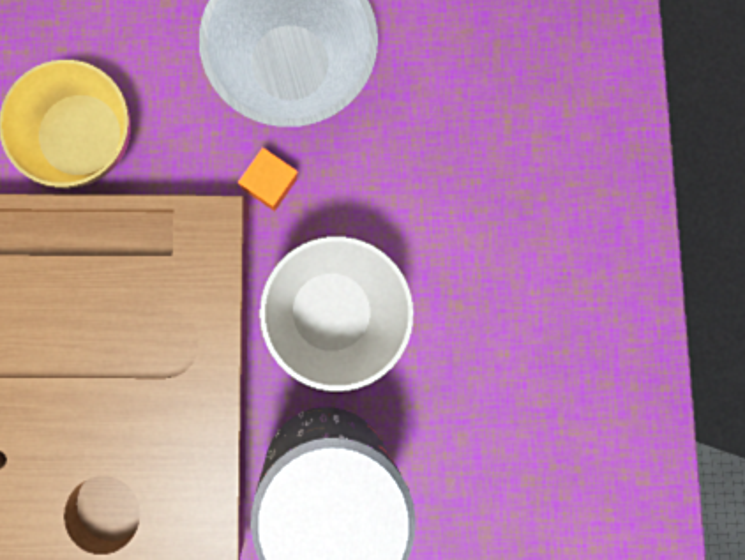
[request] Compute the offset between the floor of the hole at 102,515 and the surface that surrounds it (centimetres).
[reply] 2.3 cm
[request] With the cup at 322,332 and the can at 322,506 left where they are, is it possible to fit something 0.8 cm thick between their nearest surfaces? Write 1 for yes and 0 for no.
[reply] 1
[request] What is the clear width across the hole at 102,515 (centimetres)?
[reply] 4.1 cm
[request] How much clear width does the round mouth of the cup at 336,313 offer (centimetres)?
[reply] 7.2 cm
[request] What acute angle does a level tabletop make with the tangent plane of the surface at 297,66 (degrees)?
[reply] 0 deg
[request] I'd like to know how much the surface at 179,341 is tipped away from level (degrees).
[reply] 0 deg
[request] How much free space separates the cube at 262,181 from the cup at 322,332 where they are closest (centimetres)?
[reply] 3.8 cm
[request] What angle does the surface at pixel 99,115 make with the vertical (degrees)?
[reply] 89 deg
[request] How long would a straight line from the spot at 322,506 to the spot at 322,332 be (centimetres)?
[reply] 13.0 cm
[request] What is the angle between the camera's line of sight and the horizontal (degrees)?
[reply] 84 deg
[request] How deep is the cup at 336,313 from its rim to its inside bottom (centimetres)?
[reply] 7.5 cm
